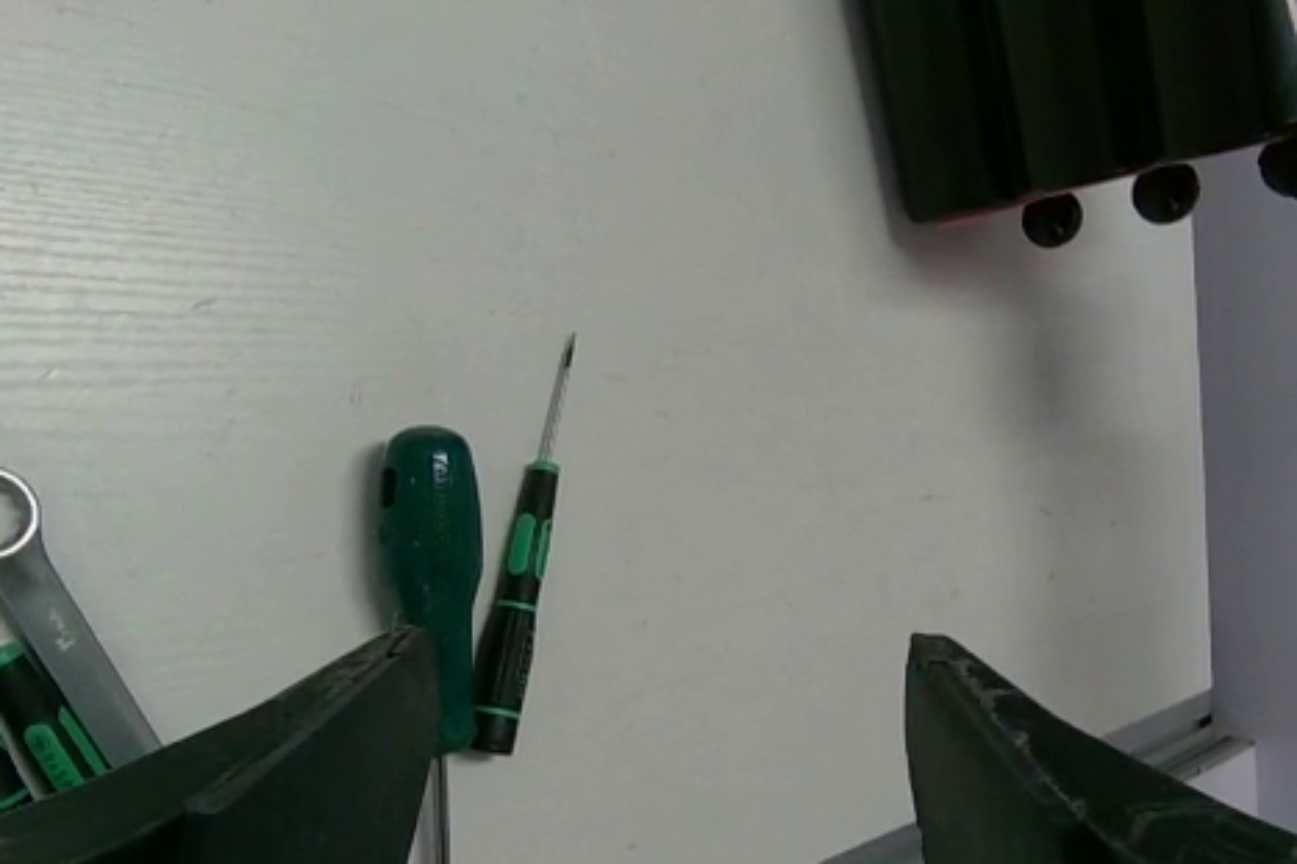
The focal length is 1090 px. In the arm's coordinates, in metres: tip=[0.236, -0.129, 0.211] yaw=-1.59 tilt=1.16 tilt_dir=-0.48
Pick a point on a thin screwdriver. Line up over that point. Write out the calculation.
Thin screwdriver: pixel (509, 637)
Spot straight below the gripper: (151, 631)
Gap right in the picture ≈ 0.106 m
Gap up in the picture ≈ -0.002 m
Picture right, in the arm's axes = (cos(yaw), sin(yaw)) = (cos(-1.59), sin(-1.59)) = (-0.019, -1.000)
Picture up, in the arm's axes = (-sin(yaw), cos(yaw)) = (1.000, -0.019)
Move = gap right · picture right + gap up · picture up = 0.106 · (-0.019, -1.000) + (-0.002) · (1.000, -0.019) = (-0.004, -0.106) m
Target = tip + move = (0.236, -0.129) + (-0.004, -0.106) = (0.232, -0.235) m
Distance to move = √((-0.004)² + (-0.106)²) = 0.106 m
Lined up to begin with (within 0.02 m)? 0.106 ≥ 0.02, so no
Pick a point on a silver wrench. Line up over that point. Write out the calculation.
Silver wrench: pixel (20, 573)
Spot straight below the gripper: (151, 631)
Gap right in the picture ≈ -0.032 m
Gap up in the picture ≈ 0.014 m
Picture right, in the arm's axes = (cos(yaw), sin(yaw)) = (cos(-1.59), sin(-1.59)) = (-0.019, -1.000)
Picture up, in the arm's axes = (-sin(yaw), cos(yaw)) = (1.000, -0.019)
Move = gap right · picture right + gap up · picture up = -0.032 · (-0.019, -1.000) + 0.014 · (1.000, -0.019) = (0.015, 0.032) m
Target = tip + move = (0.236, -0.129) + (0.015, 0.032) = (0.251, -0.097) m
Distance to move = √(0.015² + 0.032²) = 0.035 m
Lined up to begin with (within 0.02 m)? 0.035 ≥ 0.02, so no
